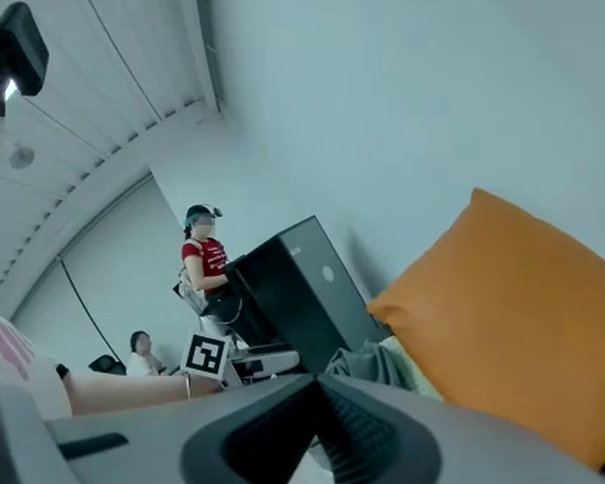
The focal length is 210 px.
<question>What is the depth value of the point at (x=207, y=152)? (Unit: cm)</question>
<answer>Roughly 190 centimeters</answer>
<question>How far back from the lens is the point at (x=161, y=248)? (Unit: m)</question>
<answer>Roughly 1.92 meters</answer>
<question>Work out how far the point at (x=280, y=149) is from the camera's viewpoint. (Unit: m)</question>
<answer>Roughly 1.39 meters</answer>
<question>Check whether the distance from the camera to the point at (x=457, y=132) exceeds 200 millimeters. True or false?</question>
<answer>True</answer>
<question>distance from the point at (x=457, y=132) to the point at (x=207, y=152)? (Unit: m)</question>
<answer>Roughly 2.02 meters</answer>
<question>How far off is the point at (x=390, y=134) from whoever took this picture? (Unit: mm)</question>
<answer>Roughly 613 millimeters</answer>
